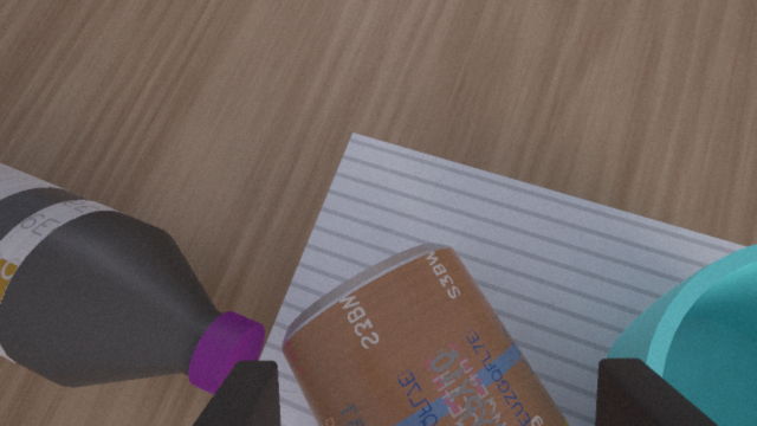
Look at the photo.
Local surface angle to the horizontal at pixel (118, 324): 30°
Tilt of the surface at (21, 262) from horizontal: 8°
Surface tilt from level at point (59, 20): 0°
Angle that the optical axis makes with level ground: 72°
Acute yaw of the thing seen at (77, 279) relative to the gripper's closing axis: 22°
